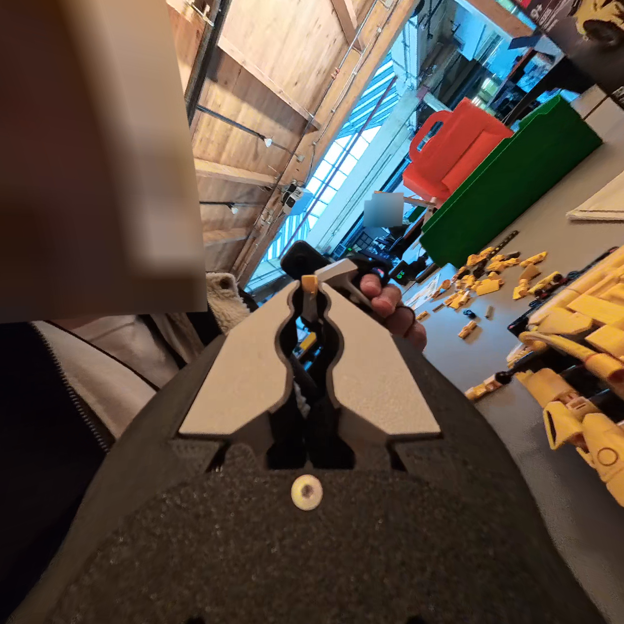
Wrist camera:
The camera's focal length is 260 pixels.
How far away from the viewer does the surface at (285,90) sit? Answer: around 148 in
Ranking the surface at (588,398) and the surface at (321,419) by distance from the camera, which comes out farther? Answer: the surface at (321,419)
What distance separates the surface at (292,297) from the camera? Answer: around 5 in
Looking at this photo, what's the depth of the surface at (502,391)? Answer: around 8 in
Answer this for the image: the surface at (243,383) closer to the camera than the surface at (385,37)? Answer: yes
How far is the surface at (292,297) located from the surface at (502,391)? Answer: around 8 in
